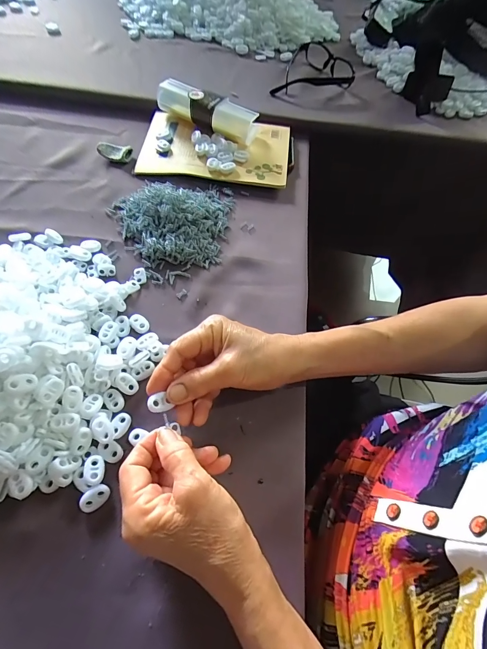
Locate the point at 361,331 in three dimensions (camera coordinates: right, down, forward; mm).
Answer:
(105, 7, 290)

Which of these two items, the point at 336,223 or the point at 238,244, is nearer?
the point at 238,244

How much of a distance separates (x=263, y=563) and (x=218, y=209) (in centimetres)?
36.8

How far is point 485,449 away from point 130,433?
0.879ft

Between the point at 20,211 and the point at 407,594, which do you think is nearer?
the point at 407,594

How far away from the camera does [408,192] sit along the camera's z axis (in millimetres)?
597

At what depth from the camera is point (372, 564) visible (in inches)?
8.95

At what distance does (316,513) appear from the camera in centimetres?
31.9

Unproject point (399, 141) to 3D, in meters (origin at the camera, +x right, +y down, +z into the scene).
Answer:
(0.250, -0.292, 0.522)

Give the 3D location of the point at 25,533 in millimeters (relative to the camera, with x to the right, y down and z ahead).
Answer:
(-163, 157, 245)

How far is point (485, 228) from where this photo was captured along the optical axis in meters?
0.62

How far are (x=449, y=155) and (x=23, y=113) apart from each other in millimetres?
673

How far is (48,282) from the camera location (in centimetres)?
33.3

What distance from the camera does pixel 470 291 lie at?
735 mm

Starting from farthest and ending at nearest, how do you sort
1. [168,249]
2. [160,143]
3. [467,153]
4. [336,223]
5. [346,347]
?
[336,223]
[467,153]
[160,143]
[168,249]
[346,347]

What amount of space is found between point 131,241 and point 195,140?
0.19 meters

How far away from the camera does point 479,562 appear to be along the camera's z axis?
6.86 inches

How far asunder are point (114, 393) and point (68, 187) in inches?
11.84

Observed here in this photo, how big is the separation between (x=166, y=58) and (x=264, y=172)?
0.35m

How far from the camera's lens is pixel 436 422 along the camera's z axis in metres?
0.28

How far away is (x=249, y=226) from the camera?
0.41 meters

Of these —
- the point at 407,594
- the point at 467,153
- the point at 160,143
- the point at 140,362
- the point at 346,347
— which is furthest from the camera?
the point at 467,153

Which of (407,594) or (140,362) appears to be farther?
(140,362)
